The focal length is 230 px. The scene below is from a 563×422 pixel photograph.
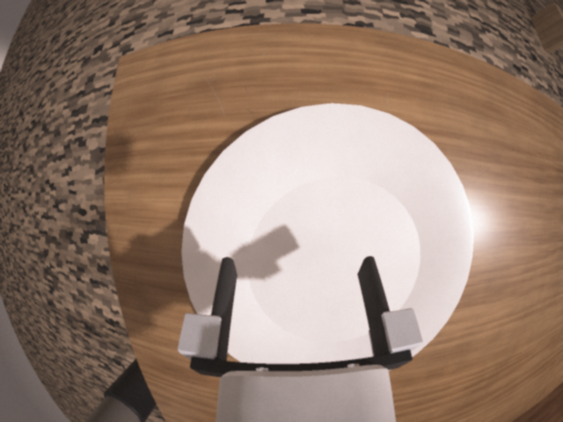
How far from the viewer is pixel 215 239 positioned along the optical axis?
0.581 ft

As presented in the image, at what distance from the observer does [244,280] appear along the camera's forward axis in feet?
0.608

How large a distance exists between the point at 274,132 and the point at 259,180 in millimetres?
38

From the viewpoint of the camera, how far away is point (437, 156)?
5.97 inches

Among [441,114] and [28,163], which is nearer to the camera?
[441,114]

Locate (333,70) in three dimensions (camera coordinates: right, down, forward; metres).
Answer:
(0.044, -0.117, 0.165)

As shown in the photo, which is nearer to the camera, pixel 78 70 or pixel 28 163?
pixel 78 70

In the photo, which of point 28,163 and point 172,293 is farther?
point 28,163

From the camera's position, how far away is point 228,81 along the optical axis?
173 mm

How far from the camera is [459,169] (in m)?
0.164

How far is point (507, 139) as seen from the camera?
15.3 cm

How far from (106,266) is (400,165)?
1442 mm

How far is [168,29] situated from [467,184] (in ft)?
4.577

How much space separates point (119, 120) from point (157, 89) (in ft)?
0.178

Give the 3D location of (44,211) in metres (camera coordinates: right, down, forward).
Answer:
(-1.748, 0.003, 1.051)

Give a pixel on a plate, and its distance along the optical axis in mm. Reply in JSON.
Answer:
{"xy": [322, 229], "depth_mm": 176}

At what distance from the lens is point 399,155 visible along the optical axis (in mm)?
158

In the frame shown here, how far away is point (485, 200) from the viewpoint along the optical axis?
0.538 feet
